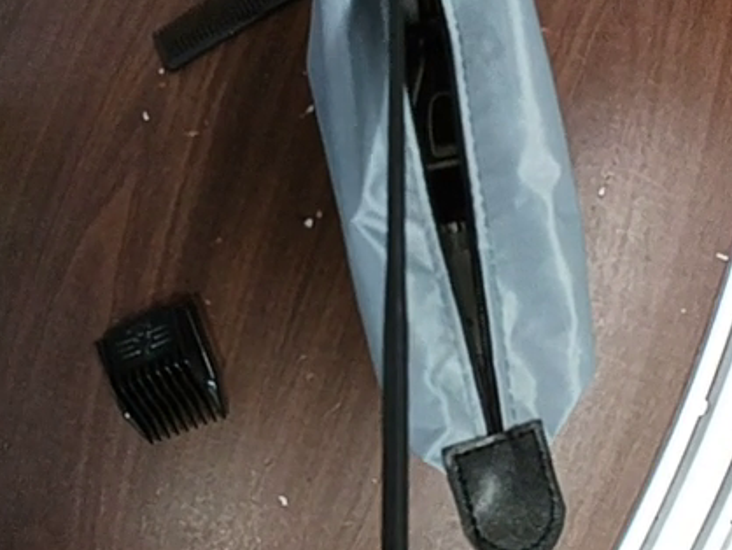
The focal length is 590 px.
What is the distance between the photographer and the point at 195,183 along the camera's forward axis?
0.812ft

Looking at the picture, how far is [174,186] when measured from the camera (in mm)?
248

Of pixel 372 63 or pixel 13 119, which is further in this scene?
pixel 13 119

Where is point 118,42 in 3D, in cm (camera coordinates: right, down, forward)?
(-11.8, -11.0, 24.8)

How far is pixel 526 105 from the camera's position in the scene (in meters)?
0.156

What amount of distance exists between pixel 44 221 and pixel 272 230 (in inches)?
4.42

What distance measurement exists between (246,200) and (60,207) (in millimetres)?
91

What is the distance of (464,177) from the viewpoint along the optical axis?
156mm

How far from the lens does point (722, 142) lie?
0.790 feet

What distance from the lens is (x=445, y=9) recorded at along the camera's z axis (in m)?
0.155

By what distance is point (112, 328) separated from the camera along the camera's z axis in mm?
240

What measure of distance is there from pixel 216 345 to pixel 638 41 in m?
0.238

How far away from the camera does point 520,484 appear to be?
0.479ft

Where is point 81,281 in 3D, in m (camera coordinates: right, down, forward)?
(-0.130, 0.002, 0.249)

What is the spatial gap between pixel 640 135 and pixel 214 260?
7.75 inches

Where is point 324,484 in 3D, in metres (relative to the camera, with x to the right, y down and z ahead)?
(-0.018, 0.091, 0.246)

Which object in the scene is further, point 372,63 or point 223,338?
point 223,338

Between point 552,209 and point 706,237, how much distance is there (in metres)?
0.136

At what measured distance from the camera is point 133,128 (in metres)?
0.248

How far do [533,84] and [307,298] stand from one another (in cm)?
13.1

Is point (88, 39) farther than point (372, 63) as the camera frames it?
Yes
